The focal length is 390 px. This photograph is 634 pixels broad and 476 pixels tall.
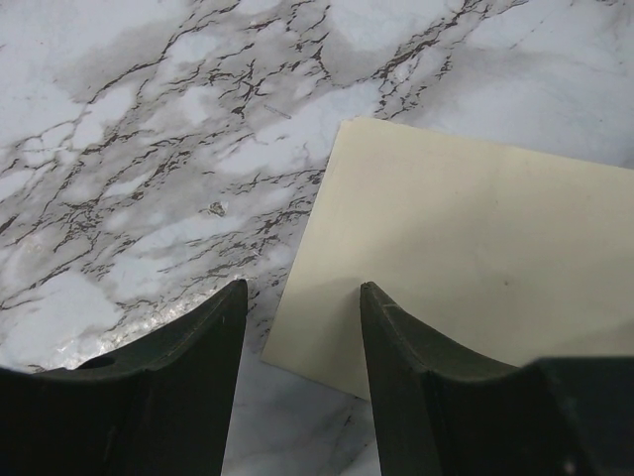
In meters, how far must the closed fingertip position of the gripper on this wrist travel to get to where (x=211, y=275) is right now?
0.04

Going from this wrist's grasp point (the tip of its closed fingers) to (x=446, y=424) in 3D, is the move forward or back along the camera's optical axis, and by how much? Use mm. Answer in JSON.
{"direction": "back", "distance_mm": 96}

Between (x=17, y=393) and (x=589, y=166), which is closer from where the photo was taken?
(x=17, y=393)

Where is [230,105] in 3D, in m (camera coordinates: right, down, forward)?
(-0.038, -0.058, 0.164)

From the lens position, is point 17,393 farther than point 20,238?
No

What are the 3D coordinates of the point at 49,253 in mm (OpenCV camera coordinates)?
(-108, 4, 154)

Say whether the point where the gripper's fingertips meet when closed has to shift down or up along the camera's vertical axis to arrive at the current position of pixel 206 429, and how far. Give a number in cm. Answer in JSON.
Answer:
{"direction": "down", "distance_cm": 2.8}

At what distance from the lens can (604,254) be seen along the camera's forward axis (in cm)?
15.7

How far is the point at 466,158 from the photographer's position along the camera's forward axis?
0.16 m

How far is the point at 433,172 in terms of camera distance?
0.530 feet

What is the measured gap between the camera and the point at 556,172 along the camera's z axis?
0.16m

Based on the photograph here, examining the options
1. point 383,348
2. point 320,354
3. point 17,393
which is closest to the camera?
point 17,393

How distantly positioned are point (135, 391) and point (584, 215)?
0.17m

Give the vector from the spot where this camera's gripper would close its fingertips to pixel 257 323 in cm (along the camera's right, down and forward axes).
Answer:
(-1.8, 1.3, 0.4)

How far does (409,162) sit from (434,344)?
9.6 cm

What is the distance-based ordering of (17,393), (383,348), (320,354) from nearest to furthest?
1. (17,393)
2. (383,348)
3. (320,354)

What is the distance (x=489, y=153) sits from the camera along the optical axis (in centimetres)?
16.3

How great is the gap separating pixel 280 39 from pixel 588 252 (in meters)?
0.16

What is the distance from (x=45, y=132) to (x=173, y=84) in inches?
2.23

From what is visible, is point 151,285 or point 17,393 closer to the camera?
point 17,393

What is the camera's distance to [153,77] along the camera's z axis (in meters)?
0.16

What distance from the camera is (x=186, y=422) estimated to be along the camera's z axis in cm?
8.2

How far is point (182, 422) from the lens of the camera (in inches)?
3.16

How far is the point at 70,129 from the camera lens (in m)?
0.16

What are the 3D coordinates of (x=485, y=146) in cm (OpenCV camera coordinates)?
(7.0, -4.1, 16.3)

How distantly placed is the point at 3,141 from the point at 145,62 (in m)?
0.07

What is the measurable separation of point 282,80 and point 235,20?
0.04 m
